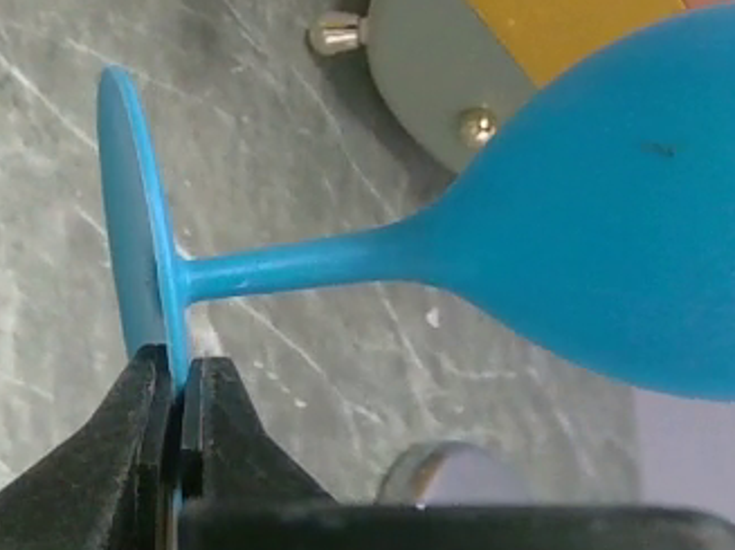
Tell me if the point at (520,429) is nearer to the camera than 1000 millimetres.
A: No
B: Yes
B
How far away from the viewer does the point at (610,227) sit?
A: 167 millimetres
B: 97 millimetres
A
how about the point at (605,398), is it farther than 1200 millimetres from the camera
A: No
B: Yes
A
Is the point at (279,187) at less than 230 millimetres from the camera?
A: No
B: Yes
A
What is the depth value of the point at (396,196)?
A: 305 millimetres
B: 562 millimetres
B
